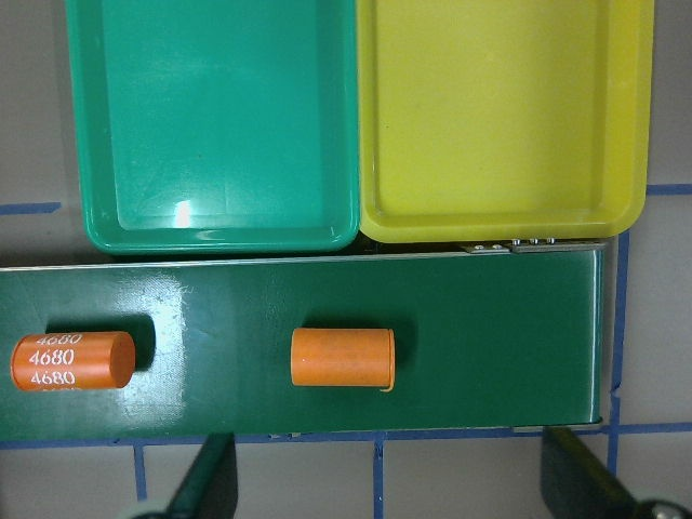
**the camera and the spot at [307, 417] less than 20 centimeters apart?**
no

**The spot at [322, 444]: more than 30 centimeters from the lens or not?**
yes

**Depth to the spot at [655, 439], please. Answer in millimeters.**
506 millimeters

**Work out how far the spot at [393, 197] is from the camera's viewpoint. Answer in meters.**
0.476 meters

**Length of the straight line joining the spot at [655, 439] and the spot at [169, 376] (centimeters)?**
47.8 centimeters

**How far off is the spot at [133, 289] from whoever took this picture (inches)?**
16.7 inches

